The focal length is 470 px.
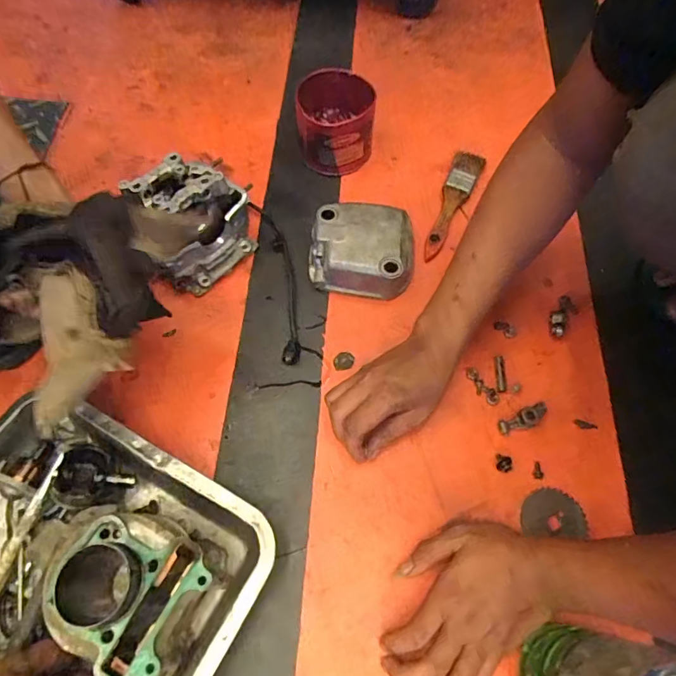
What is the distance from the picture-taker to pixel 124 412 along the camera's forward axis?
484 mm

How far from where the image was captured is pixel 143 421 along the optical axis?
480 mm

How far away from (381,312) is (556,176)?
221 millimetres

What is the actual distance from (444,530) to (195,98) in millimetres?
682

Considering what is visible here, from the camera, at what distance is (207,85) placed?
716 mm

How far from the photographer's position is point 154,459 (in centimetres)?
42.3

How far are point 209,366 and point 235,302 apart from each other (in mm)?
81

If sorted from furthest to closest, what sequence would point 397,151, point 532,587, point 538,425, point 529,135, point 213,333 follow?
1. point 397,151
2. point 213,333
3. point 538,425
4. point 529,135
5. point 532,587

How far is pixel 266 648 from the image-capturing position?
0.41m

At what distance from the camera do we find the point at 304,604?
0.41 m

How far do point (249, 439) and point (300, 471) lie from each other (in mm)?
62

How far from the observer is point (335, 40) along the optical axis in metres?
0.82

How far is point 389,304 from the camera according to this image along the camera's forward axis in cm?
54.2

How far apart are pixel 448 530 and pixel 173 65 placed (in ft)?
2.51

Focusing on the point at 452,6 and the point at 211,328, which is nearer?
the point at 211,328

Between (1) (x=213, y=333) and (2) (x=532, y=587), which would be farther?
(1) (x=213, y=333)

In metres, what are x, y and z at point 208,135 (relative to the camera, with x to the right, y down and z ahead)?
(-0.177, -0.277, 0.642)

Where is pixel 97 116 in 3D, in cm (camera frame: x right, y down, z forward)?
(-34.4, -31.7, 67.1)

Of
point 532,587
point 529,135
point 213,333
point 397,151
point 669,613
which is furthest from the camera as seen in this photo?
point 397,151

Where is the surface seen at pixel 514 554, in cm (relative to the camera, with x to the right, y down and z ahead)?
(14.6, 17.8, 38.6)

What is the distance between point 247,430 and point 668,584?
1.170 ft

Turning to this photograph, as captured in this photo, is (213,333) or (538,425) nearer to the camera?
(538,425)

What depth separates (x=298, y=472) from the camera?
46.2 cm
